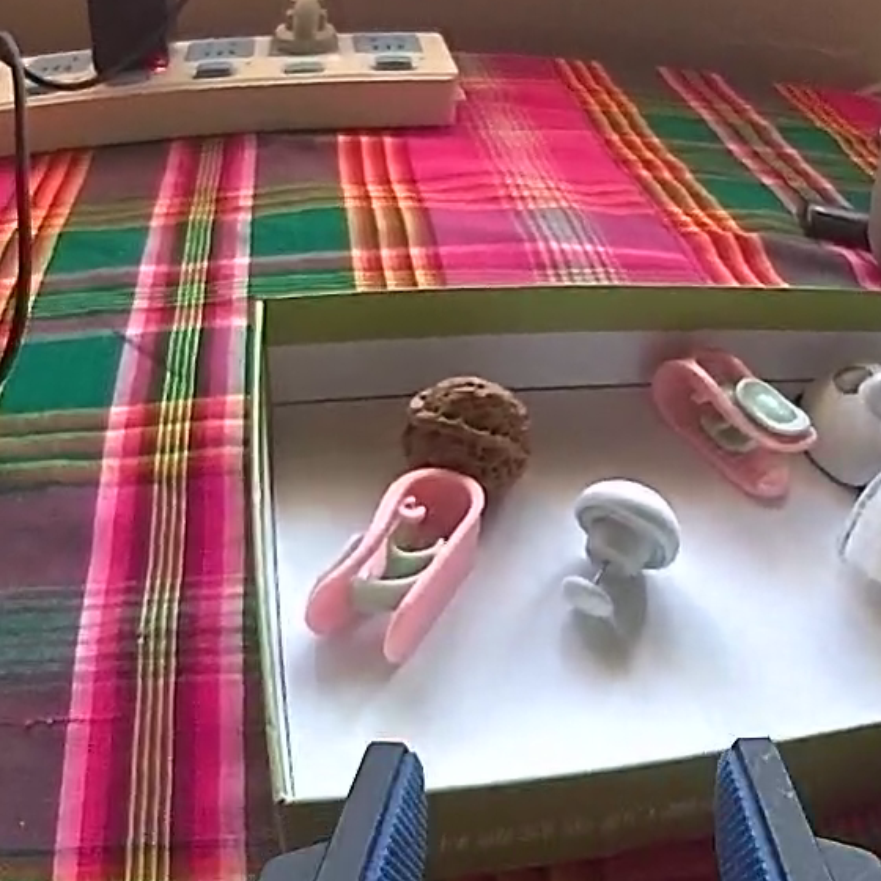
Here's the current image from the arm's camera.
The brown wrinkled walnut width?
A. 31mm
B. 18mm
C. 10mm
A
